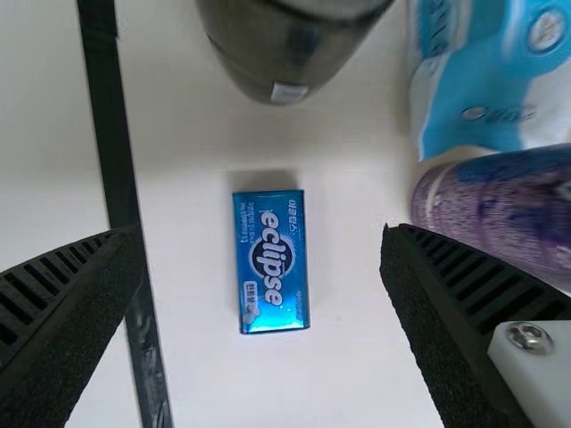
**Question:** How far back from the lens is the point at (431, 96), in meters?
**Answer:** About 0.188 m

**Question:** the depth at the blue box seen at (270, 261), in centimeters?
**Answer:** About 18.6 cm

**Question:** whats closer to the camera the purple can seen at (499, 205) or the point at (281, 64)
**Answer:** The point at (281, 64)

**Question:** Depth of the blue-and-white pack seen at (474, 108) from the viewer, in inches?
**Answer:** About 7.2 in

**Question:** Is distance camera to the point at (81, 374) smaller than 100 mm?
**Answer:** Yes

